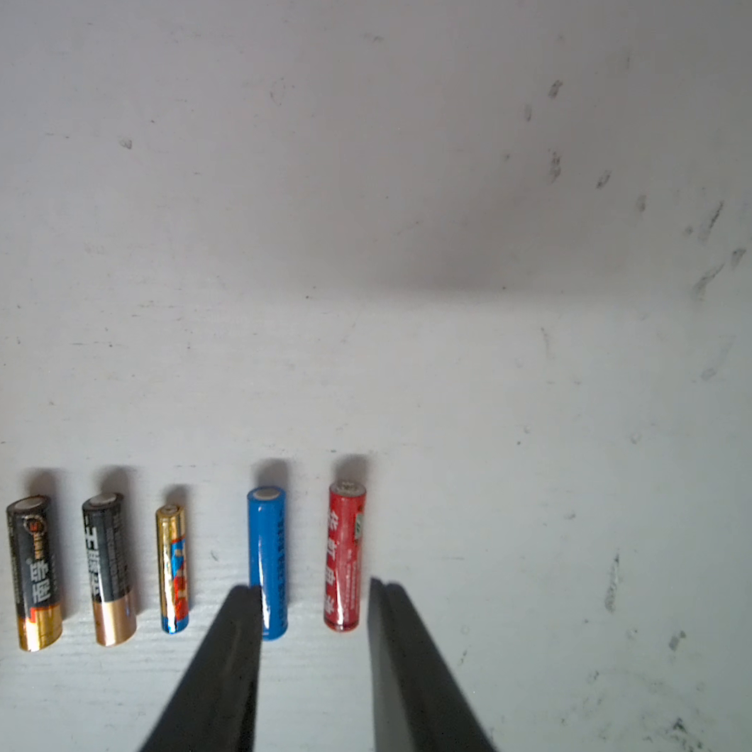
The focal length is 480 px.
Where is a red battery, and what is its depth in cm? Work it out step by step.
Location: (345, 492)
Edge pixels: (340, 631), (348, 480)
Apparent size = sqrt((348 - 340)**2 + (631 - 480)**2) = 151 px
Actual size ~ 5.0 cm
Depth = focal length * actual size / apparent size = 480 * 5.0 / 151 = 15.9 cm
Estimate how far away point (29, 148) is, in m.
0.164
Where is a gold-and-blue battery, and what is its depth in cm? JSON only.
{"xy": [170, 519], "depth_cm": 16.8}
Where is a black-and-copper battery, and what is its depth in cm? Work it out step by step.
Location: (28, 513)
Edge pixels: (27, 497), (42, 648)
Apparent size = sqrt((42 - 27)**2 + (648 - 497)**2) = 152 px
Actual size ~ 5.1 cm
Depth = focal length * actual size / apparent size = 480 * 5.1 / 152 = 16.1 cm
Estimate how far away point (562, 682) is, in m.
0.183
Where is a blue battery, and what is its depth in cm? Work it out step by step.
Location: (264, 498)
Edge pixels: (266, 486), (268, 640)
Apparent size = sqrt((268 - 266)**2 + (640 - 486)**2) = 154 px
Actual size ~ 5.1 cm
Depth = focal length * actual size / apparent size = 480 * 5.1 / 154 = 15.9 cm
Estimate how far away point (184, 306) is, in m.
0.170
